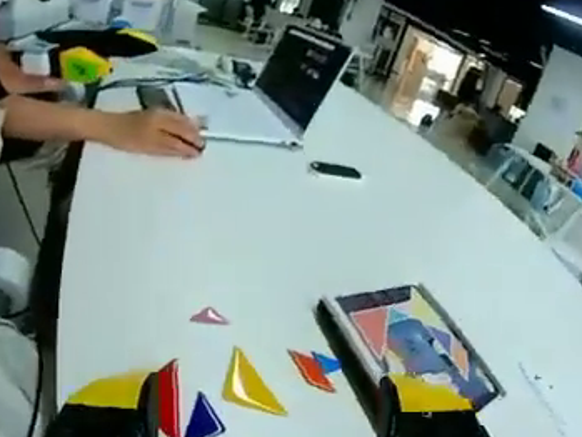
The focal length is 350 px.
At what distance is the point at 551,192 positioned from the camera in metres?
3.683

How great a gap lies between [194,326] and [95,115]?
42.8 centimetres

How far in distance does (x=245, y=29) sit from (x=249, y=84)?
15.723 ft

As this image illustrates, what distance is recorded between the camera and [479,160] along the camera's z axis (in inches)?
177.21

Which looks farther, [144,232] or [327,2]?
[327,2]

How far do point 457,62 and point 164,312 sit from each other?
5.605 m

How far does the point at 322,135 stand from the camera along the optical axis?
0.908 metres

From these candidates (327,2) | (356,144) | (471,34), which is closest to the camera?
(356,144)

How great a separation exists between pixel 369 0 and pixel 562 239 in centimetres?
453.4

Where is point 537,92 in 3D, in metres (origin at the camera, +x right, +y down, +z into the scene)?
(3.607, -1.787, 3.963)

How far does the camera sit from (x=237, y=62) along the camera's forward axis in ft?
4.313

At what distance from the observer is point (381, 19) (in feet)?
15.202

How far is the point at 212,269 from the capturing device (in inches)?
15.64

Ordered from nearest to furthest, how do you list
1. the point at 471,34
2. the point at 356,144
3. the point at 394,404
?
the point at 394,404 → the point at 356,144 → the point at 471,34

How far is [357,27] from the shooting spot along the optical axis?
4784mm

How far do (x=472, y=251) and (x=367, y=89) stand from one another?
183.24 inches

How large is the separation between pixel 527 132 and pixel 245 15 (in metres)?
4.674

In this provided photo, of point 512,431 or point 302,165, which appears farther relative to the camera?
point 302,165

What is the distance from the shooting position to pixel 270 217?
20.53 inches

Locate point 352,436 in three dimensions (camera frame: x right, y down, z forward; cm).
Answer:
(6.0, 20.1, 27.9)

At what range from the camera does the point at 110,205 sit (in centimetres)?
42.2

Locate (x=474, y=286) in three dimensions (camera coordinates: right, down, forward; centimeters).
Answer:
(32.3, 11.8, 55.3)
